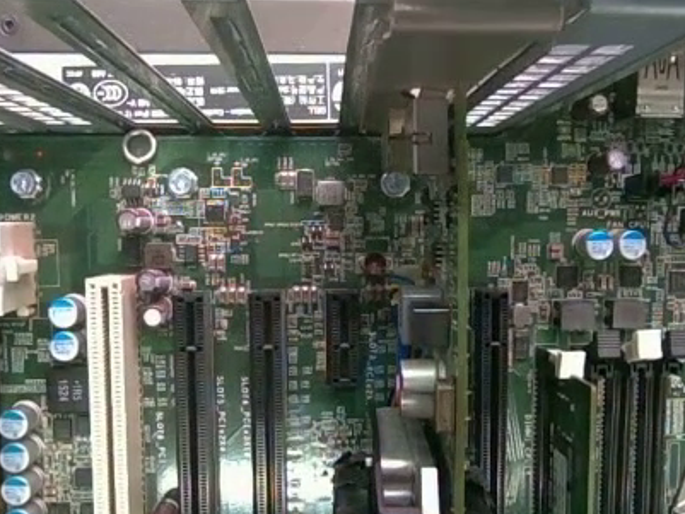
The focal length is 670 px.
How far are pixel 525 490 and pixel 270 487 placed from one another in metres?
0.073

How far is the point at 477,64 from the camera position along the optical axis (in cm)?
10.4

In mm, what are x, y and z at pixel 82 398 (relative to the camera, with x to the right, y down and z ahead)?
(-70, 39, 184)

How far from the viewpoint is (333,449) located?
190 millimetres

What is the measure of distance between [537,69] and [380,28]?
3.2cm

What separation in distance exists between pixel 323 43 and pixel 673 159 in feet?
0.428

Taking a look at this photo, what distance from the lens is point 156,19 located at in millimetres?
90

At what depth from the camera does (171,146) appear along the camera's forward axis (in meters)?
0.186

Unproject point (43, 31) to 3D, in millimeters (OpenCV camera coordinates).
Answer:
(-41, -31, 95)

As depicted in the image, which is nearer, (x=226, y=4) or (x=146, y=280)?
(x=226, y=4)

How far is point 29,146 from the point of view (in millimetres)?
185

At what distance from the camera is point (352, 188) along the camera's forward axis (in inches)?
7.39

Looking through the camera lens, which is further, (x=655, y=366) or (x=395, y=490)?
(x=655, y=366)

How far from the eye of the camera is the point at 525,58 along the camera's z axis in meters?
0.103

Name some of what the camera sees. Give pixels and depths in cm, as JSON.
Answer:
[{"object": "motherboard", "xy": [255, 238], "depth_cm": 18.7}, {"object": "gpu", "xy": [456, 373], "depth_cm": 12.7}]

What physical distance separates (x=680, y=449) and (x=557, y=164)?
9.2 cm

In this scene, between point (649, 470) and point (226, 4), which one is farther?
point (649, 470)

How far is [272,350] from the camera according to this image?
18.6 cm
